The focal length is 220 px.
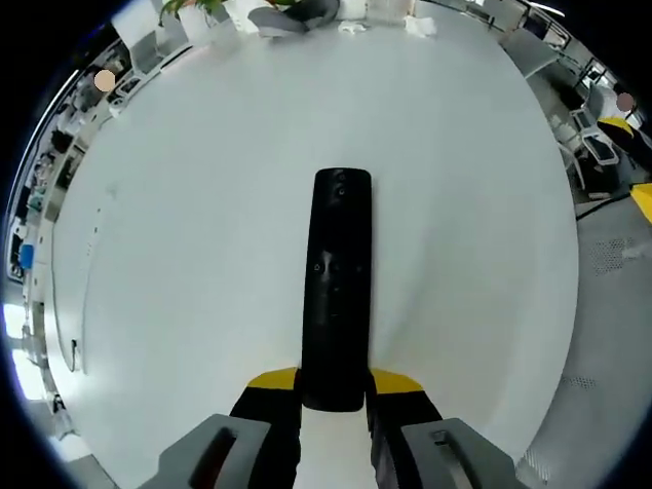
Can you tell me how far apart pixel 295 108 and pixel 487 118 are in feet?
0.678

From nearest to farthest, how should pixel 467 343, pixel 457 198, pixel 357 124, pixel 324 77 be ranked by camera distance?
pixel 467 343 < pixel 457 198 < pixel 357 124 < pixel 324 77

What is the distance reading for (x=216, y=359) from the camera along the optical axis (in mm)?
124

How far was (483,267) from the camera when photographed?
12.3cm

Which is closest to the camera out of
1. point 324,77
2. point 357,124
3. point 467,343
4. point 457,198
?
point 467,343

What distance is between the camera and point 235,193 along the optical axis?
0.156 m

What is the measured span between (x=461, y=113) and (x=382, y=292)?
202 mm

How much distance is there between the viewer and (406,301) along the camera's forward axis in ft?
0.404

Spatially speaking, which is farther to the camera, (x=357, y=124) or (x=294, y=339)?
(x=357, y=124)

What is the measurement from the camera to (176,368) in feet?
0.404

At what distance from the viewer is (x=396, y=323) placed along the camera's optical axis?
0.394 feet

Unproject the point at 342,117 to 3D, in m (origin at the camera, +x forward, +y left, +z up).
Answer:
(0.168, -0.013, 0.112)

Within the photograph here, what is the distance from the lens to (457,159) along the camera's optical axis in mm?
147

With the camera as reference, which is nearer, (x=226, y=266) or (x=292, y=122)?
(x=226, y=266)

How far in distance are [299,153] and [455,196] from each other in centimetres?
12.4

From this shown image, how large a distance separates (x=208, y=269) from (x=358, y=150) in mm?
143

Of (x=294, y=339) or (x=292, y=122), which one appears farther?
(x=292, y=122)

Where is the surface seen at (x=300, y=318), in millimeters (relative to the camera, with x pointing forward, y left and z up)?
(127, 16, -45)

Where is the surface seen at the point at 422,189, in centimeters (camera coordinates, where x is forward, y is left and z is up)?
(14.2, -6.9, 4.1)

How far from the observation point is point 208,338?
0.128 metres

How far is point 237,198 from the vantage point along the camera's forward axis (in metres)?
0.154

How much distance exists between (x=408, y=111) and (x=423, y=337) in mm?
191

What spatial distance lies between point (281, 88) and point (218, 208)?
15.1 centimetres
